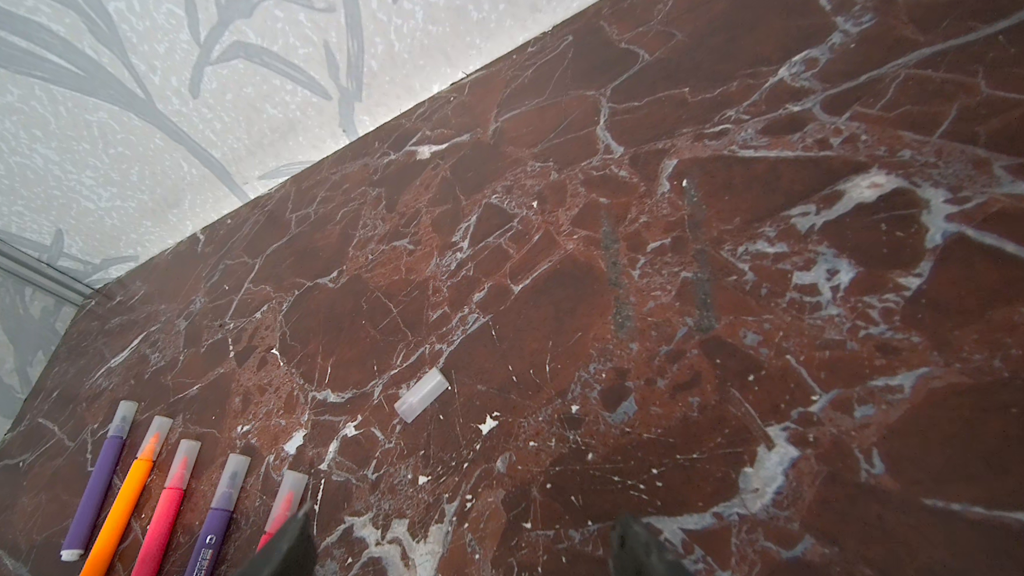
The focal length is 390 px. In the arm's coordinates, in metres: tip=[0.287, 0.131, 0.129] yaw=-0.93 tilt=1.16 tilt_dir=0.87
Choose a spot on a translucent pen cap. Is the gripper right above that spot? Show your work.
Translucent pen cap: at (235, 469)
Where the gripper would land: (580, 573)
Error right in the image ≈ -0.245 m
Error up in the image ≈ 0.067 m
Image right, in the arm's axes = (cos(yaw), sin(yaw)) = (cos(-0.93), sin(-0.93)) = (0.598, -0.802)
Image up, in the arm's axes = (-sin(yaw), cos(yaw)) = (0.802, 0.598)
Move = error right × image right + error up × image up = -0.245 × (0.598, -0.802) + 0.067 × (0.802, 0.598) = (-0.093, 0.237) m
New position = tip + move = (0.287, 0.131) + (-0.093, 0.237) = (0.194, 0.368) m
Length of the move = √((-0.093)² + 0.237²) = 0.255 m
Lined up (within 0.02 m)? 0.255 ≥ 0.02, so no
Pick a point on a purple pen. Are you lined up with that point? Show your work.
Purple pen: at (76, 541)
Where the gripper would land: (580, 573)
Error right in the image ≈ -0.421 m
Error up in the image ≈ 0.029 m
Image right, in the arm's axes = (cos(yaw), sin(yaw)) = (cos(-0.93), sin(-0.93)) = (0.598, -0.802)
Image up, in the arm's axes = (-sin(yaw), cos(yaw)) = (0.802, 0.598)
Move = error right × image right + error up × image up = -0.421 × (0.598, -0.802) + 0.029 × (0.802, 0.598) = (-0.228, 0.355) m
New position = tip + move = (0.287, 0.131) + (-0.228, 0.355) = (0.059, 0.486) m
Length of the move = √((-0.228)² + 0.355²) = 0.422 m
Lined up (within 0.02 m)? 0.422 ≥ 0.02, so no
